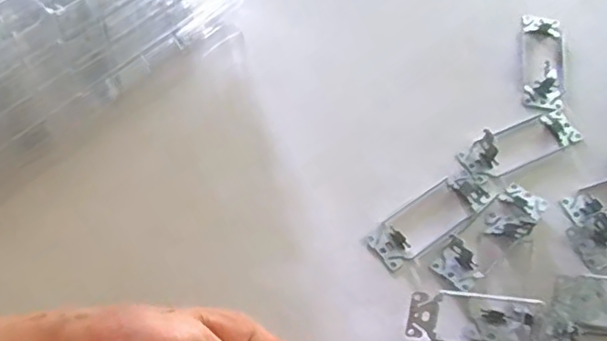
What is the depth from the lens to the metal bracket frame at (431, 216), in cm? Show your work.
Opposite edges: (376, 256), (489, 179)
Physical size across the line of sight ≈ 10.5 cm
Apparent size = √((489 − 376)² + (256 − 179)²) = 137 px
Focal length ≈ 570 px
Distance = focal length × physical size / apparent size = 570 × 10.5 / 137 = 43.7 cm
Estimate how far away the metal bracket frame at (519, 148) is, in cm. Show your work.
Opposite edges: (463, 167), (568, 119)
Physical size across the line of sight ≈ 9.4 cm
Apparent size = √((568 − 463)² + (167 − 119)²) = 115 px
Distance = focal length × physical size / apparent size = 570 × 9.4 / 115 = 46.6 cm
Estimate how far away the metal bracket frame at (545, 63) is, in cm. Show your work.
Opposite edges: (542, 17), (542, 109)
Physical size across the line of sight ≈ 8.3 cm
Apparent size = 109 − 17 = 92 px
Distance = focal length × physical size / apparent size = 570 × 8.3 / 92 = 51.4 cm
